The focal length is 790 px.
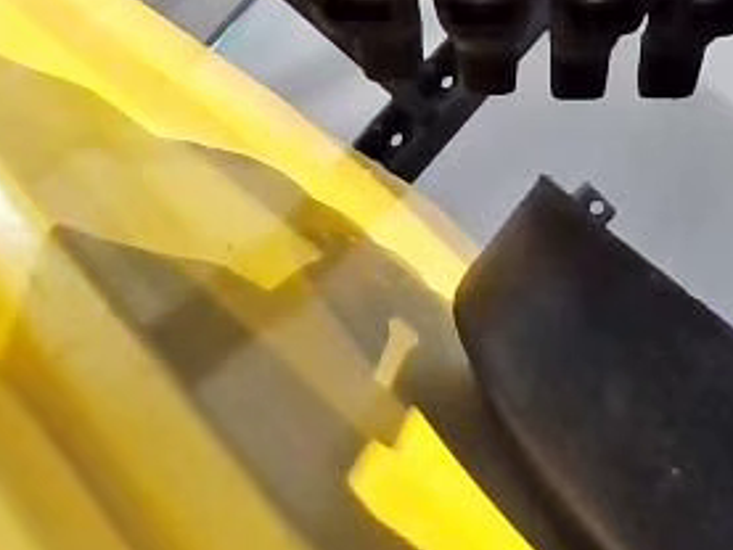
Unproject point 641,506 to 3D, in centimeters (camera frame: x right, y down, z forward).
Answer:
(4.5, 3.8, 12.9)

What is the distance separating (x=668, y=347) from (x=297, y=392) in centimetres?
8.0

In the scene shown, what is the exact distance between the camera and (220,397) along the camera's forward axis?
85 mm

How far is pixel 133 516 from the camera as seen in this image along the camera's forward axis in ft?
0.234

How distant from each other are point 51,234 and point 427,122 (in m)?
0.462

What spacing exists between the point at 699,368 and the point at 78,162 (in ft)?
0.365

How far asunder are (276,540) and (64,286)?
0.106 ft

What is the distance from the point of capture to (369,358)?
12.9 centimetres

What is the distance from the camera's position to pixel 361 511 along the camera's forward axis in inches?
3.50

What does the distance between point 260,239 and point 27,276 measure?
60 millimetres

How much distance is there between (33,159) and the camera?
103 mm

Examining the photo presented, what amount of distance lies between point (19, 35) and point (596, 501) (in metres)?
0.124

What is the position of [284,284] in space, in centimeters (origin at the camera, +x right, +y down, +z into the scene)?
(-1.2, 0.1, 13.2)

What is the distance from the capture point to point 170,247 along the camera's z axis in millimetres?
113

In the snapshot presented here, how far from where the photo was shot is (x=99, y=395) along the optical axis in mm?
78

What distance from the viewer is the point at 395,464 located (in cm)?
10.7

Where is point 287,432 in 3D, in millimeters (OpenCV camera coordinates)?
(-8, 17, 90)

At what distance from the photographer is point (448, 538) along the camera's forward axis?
4.07 inches
